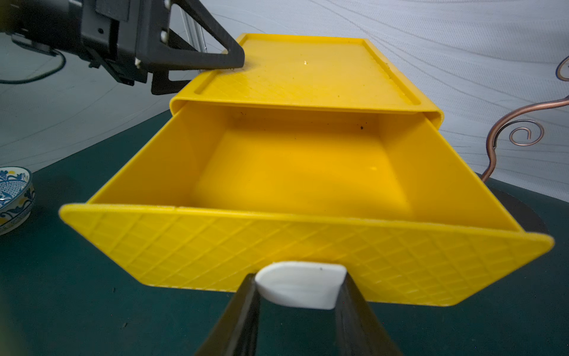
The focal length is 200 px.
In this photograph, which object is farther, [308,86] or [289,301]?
[308,86]

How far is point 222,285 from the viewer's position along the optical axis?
10.3 cm

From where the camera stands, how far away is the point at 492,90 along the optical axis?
1.223ft

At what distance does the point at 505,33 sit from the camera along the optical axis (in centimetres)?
33.3

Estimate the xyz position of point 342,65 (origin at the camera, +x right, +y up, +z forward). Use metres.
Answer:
(0.058, 0.109, 0.211)

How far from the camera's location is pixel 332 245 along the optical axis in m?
0.078

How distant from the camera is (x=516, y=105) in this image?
366 millimetres

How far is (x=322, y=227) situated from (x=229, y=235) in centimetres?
3.6

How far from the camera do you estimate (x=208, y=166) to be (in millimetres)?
178

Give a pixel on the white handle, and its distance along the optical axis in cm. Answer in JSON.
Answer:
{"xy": [300, 287], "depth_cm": 8.2}

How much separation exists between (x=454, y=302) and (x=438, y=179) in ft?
0.217

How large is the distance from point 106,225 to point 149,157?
45mm

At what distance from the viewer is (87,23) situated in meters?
0.141

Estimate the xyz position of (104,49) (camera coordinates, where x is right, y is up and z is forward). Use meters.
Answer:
(-0.138, 0.088, 0.150)

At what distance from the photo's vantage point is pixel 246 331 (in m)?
0.063

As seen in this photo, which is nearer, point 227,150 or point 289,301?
point 289,301

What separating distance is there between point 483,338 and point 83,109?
79.0 centimetres

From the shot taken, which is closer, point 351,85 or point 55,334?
point 351,85
